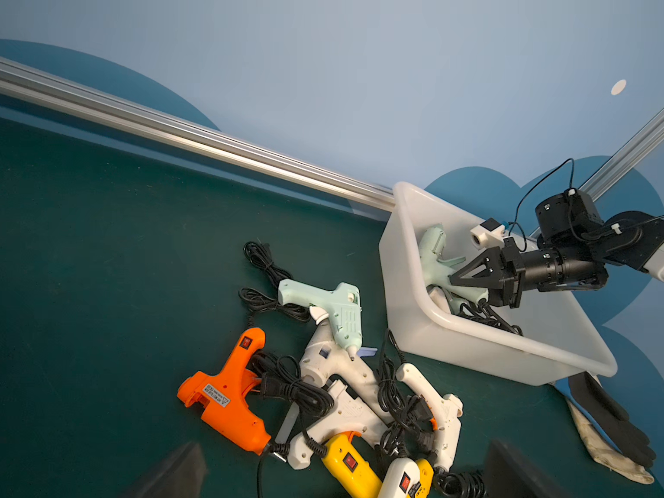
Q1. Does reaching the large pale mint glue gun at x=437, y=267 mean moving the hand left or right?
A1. right

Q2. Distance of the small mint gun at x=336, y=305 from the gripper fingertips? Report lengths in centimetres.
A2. 26.5

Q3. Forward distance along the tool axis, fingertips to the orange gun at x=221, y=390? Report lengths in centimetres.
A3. 14.3

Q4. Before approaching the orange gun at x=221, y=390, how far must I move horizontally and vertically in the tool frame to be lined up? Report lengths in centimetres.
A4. left by 12.4 and down by 13.6

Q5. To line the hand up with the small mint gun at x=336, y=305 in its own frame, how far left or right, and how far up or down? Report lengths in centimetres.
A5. left by 1.4 and down by 10.8

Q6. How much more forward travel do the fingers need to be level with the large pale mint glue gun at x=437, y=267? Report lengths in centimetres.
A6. 38.9

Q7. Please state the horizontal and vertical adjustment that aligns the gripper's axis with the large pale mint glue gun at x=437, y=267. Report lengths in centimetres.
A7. right by 15.4 and down by 13.0

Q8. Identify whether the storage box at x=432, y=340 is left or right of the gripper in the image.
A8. right

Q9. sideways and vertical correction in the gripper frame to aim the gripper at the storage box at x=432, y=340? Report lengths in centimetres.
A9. right by 12.0 and down by 17.8

